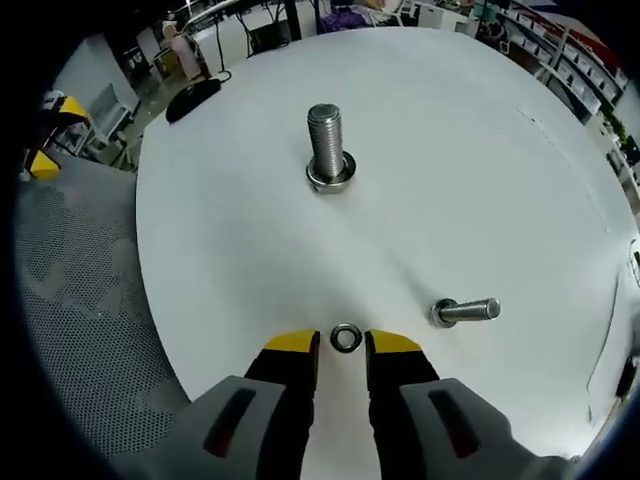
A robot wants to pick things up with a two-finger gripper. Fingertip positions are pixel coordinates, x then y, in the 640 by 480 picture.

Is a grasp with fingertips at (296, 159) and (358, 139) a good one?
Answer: Yes

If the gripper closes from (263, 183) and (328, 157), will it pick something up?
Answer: No

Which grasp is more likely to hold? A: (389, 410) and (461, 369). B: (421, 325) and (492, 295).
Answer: B

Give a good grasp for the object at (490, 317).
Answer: [[454, 274], [465, 348]]

